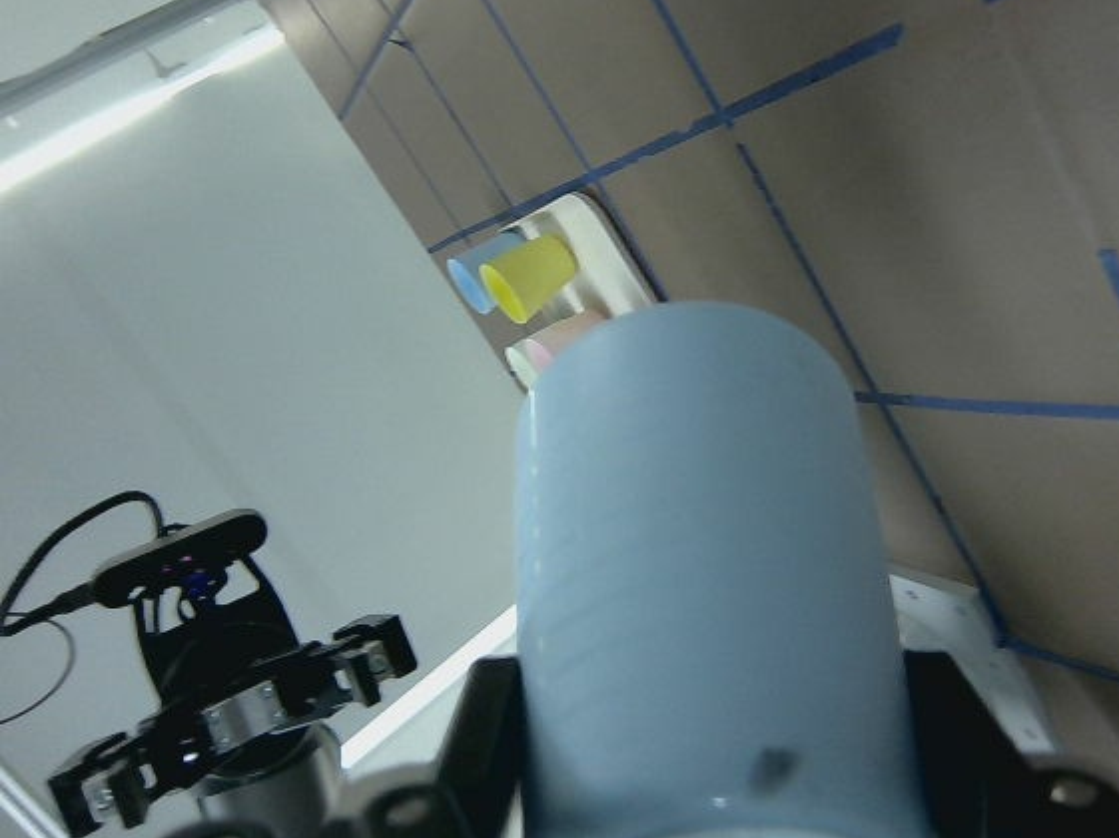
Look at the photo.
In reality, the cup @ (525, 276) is 2.6 in wide.
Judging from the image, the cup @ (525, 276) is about 3.9 in long.
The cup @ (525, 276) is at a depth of 38.7 in.
